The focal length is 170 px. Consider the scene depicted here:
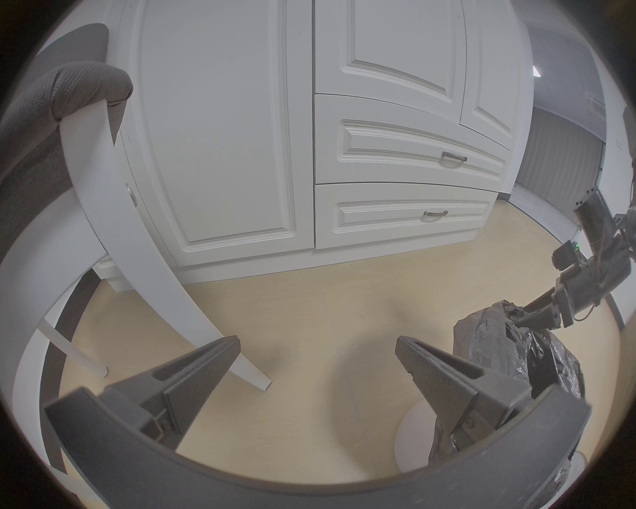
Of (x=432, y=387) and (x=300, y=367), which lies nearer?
(x=432, y=387)

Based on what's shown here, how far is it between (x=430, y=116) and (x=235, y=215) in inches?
20.45

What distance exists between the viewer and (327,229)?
1.459 ft

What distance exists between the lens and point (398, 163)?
1.186 ft

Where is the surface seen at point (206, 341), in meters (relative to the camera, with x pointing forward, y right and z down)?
(0.128, -0.101, 0.079)

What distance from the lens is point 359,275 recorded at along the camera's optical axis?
1.689ft

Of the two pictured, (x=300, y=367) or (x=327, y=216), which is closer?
(x=300, y=367)

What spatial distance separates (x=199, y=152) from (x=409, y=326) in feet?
1.994

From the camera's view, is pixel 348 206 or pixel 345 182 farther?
pixel 348 206

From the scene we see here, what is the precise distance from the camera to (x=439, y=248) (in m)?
0.617

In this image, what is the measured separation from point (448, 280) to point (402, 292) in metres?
0.197

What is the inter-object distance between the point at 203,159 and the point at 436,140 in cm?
54.0

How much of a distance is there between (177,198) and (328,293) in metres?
0.442

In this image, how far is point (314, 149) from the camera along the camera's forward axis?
0.313 metres

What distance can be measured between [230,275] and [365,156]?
48.8 cm

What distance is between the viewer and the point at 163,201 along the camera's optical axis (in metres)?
0.293

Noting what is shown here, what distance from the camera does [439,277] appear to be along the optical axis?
50.1 centimetres

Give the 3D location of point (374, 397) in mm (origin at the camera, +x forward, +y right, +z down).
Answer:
(265, 111, 278)

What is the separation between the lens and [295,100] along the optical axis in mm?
244

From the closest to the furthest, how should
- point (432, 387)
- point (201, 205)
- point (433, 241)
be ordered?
point (432, 387)
point (201, 205)
point (433, 241)

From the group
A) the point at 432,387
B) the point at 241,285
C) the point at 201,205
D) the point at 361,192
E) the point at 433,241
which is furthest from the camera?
the point at 433,241

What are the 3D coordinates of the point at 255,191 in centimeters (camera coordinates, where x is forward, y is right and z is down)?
(34.1, -13.2, -13.7)

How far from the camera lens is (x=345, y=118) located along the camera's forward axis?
28.1 centimetres
